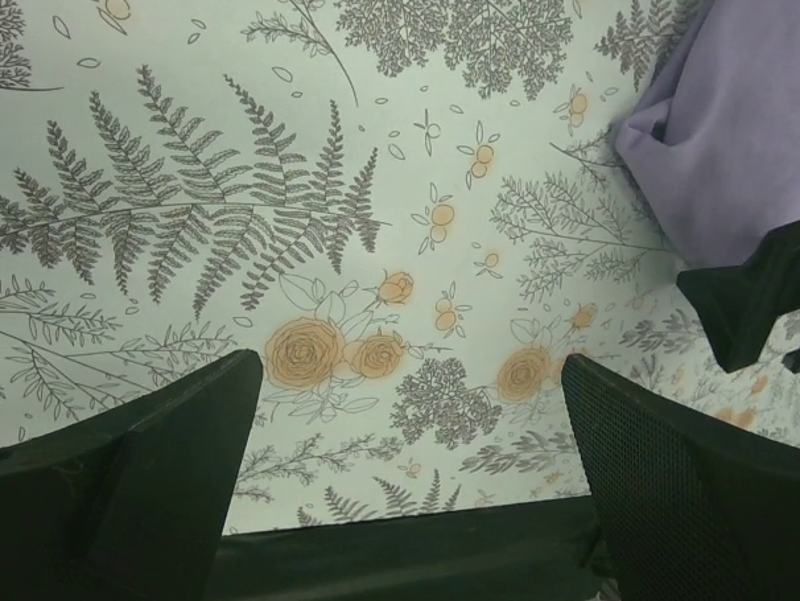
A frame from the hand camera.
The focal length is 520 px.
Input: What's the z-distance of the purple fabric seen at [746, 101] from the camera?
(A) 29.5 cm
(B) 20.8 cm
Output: (A)
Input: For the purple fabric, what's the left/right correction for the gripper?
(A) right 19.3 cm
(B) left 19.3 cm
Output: (A)
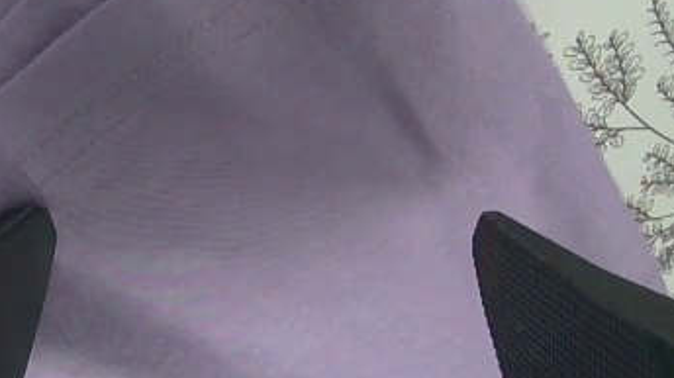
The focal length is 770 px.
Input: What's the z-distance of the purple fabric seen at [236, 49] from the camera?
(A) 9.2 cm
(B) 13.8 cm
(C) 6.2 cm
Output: (B)
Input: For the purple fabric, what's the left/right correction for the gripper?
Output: Left 0.4 cm
